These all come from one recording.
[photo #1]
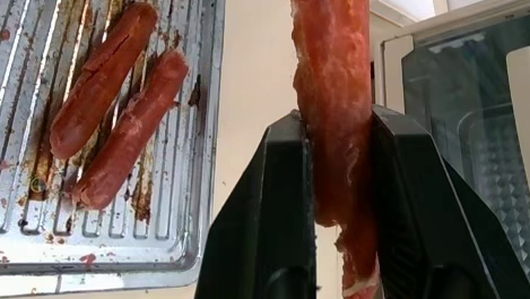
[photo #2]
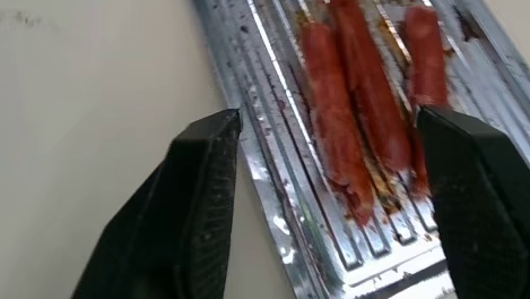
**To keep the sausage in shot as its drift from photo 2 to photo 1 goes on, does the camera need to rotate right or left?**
Left.

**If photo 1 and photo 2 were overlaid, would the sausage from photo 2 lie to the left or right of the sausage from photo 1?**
Right.

